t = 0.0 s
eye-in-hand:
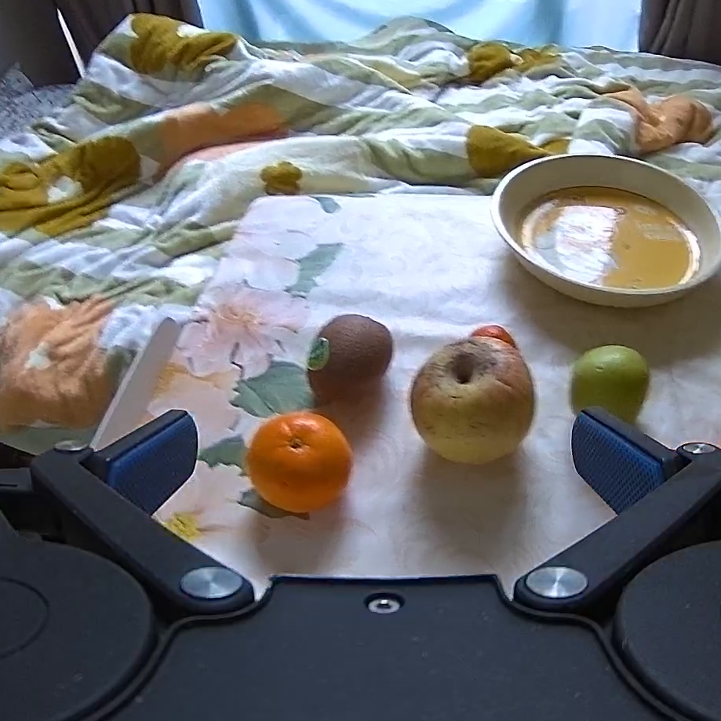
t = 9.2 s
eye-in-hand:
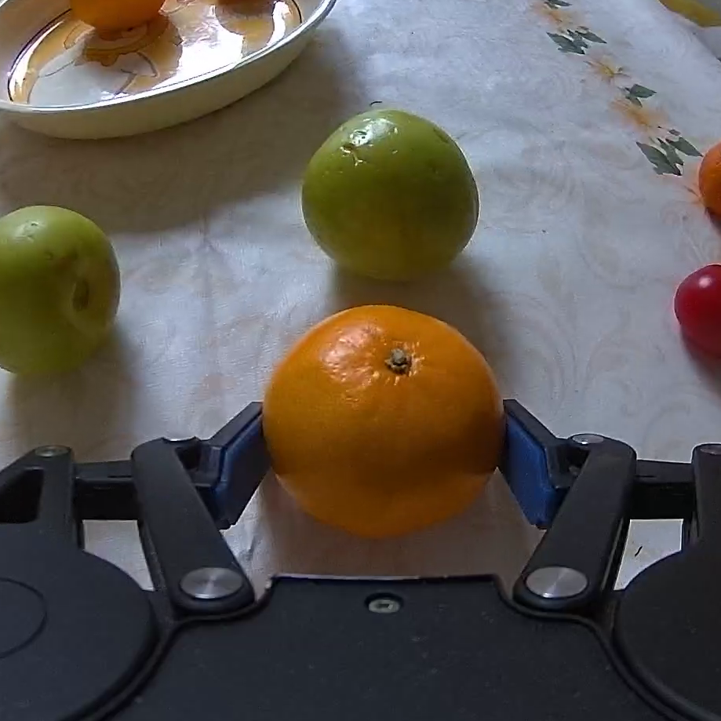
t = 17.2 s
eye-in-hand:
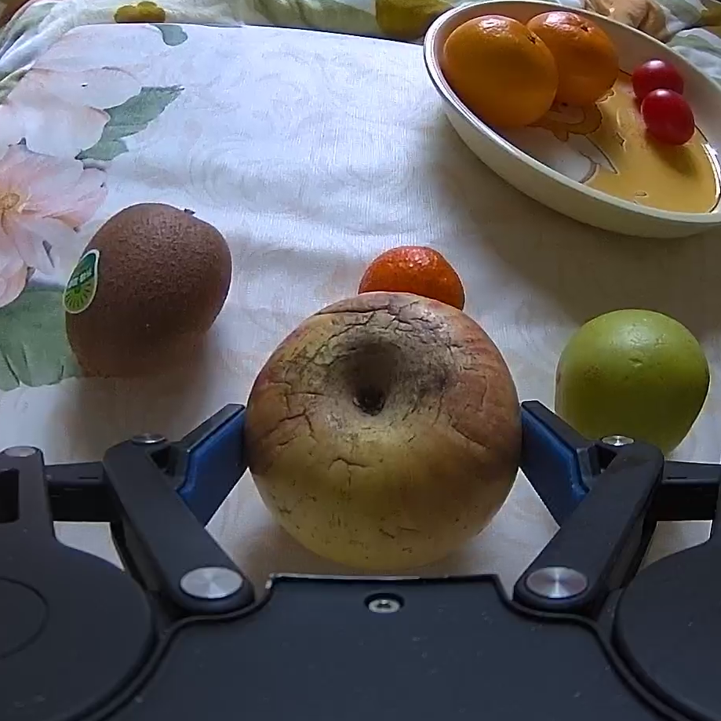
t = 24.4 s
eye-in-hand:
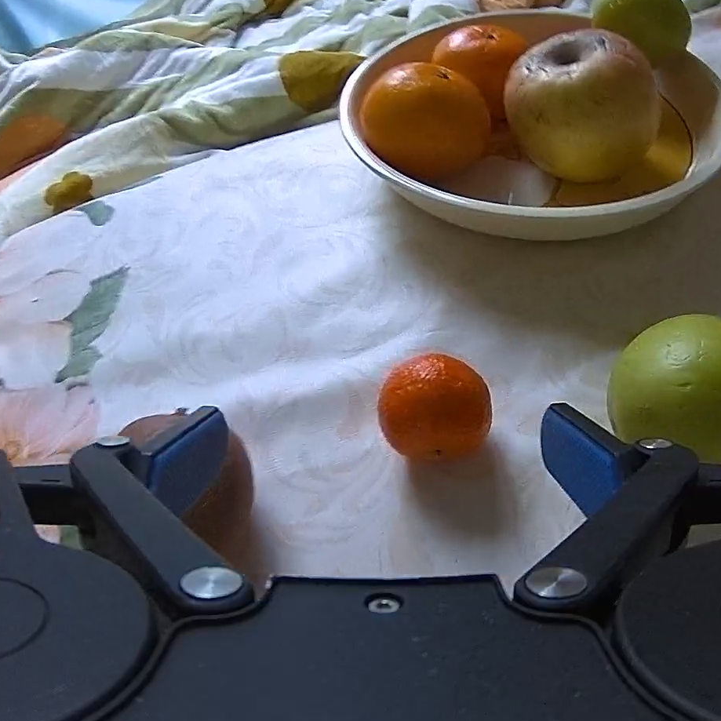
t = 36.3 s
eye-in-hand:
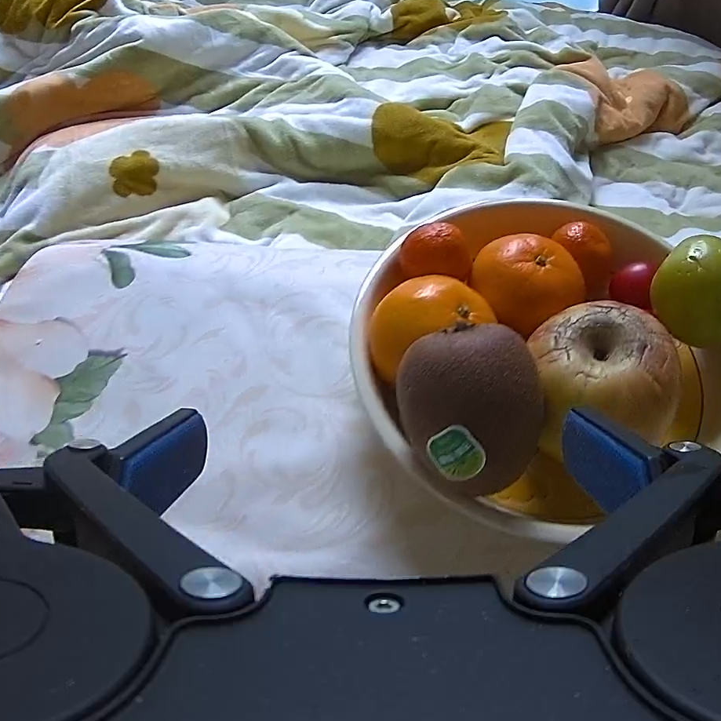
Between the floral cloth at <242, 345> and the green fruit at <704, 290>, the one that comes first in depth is the green fruit.
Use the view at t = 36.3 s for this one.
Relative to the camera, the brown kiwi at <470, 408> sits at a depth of 19 cm.
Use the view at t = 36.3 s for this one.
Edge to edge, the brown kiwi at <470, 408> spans 5 cm.
